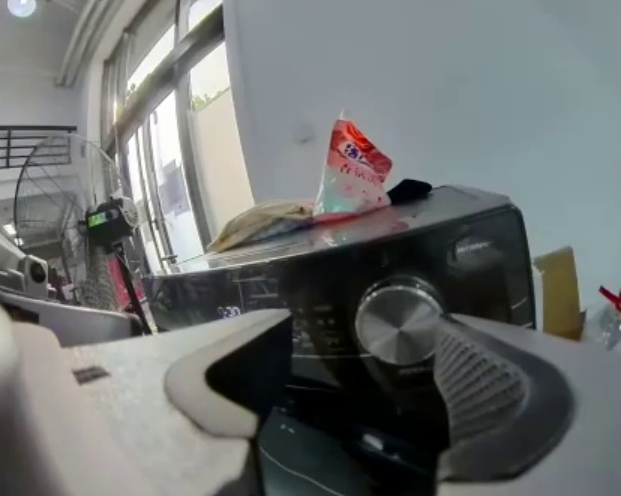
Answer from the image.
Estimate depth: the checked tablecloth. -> This photo doesn't show any checked tablecloth.
